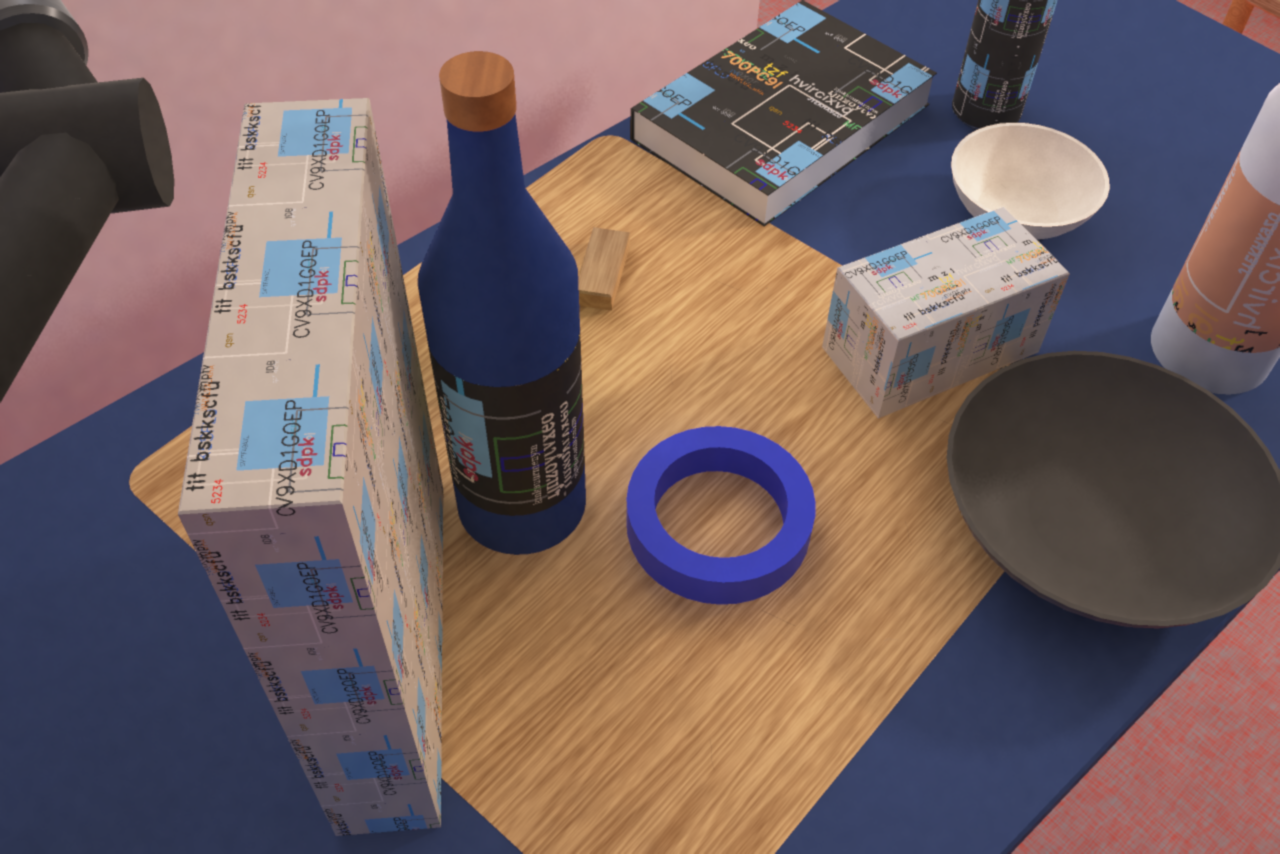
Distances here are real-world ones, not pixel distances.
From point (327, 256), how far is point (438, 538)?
264 millimetres

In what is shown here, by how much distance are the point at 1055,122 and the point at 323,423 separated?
0.730 meters

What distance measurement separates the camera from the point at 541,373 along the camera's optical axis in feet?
1.982

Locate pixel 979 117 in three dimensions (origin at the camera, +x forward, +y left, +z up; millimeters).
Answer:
(946, -254, 232)

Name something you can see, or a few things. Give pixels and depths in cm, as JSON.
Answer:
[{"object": "block", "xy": [602, 268], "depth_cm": 84.2}]

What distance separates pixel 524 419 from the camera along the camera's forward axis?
2.049 feet

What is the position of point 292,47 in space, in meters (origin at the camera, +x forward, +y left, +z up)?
(1.077, 0.297, 0.324)

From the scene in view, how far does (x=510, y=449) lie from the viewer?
2.106 ft

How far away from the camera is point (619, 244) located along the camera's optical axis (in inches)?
33.70

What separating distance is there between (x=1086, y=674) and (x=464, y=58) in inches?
17.83

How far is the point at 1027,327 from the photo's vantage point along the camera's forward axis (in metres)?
0.788

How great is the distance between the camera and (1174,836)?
1.390m

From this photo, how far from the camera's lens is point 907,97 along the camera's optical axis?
944 millimetres

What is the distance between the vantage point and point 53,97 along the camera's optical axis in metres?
0.567

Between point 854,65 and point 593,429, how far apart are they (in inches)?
15.01

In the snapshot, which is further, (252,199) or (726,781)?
(726,781)

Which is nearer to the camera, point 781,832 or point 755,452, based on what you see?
point 781,832

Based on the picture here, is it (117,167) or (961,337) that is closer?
(117,167)
